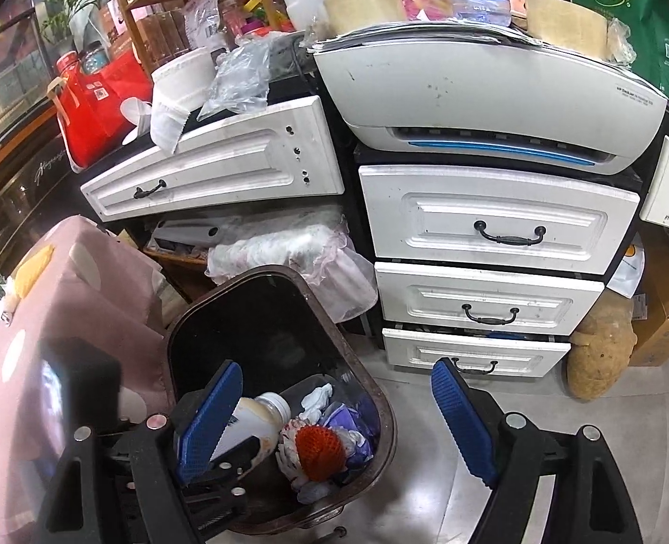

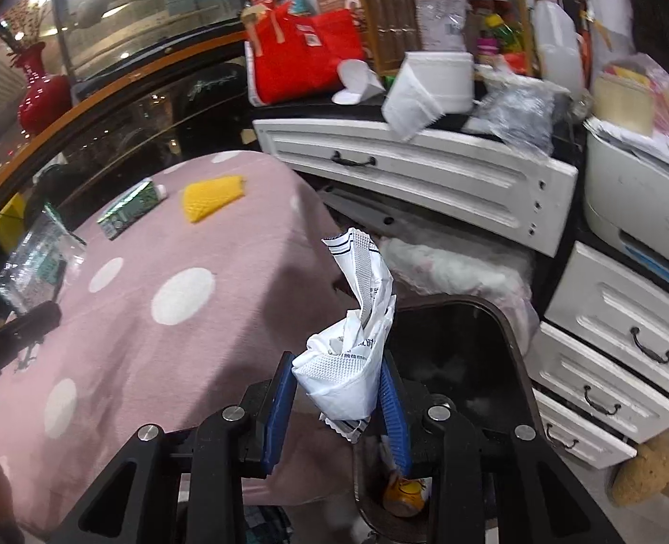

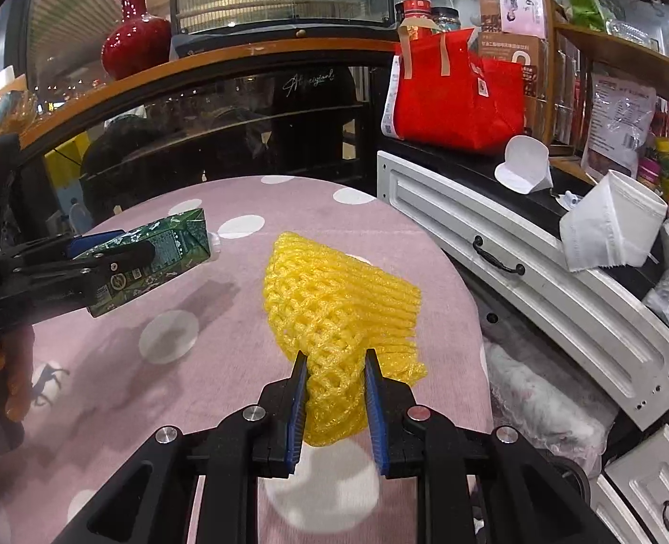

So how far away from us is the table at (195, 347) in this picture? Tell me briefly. 23.1 cm.
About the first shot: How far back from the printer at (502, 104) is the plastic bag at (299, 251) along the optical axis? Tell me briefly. by 25.9 cm
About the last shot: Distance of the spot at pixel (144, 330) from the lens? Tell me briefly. Its depth is about 24.8 cm.
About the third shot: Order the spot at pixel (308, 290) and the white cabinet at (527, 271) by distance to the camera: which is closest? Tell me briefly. The spot at pixel (308, 290) is closest.
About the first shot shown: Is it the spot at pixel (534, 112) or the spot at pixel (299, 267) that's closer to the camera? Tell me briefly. I'd say the spot at pixel (534, 112).
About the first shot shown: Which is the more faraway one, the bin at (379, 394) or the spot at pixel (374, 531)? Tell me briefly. I'd go with the spot at pixel (374, 531).
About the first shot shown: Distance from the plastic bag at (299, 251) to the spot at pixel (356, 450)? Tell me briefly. Approximately 33.1 cm.
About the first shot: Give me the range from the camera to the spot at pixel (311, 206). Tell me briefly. Around 53.6 cm.
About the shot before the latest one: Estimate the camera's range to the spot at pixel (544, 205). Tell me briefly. Somewhere near 31.1 cm.
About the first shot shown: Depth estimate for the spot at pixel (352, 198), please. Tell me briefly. The camera is 44.1 cm from the spot at pixel (352, 198).
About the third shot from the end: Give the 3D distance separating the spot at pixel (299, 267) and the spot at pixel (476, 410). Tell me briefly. Roughly 42.7 cm.
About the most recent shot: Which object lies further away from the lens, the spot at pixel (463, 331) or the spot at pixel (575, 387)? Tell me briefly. The spot at pixel (575, 387), it's more distant.
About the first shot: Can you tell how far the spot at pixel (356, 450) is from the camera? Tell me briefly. Roughly 38.7 cm from the viewpoint.
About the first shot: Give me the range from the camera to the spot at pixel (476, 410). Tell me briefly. 7.5 cm or so.
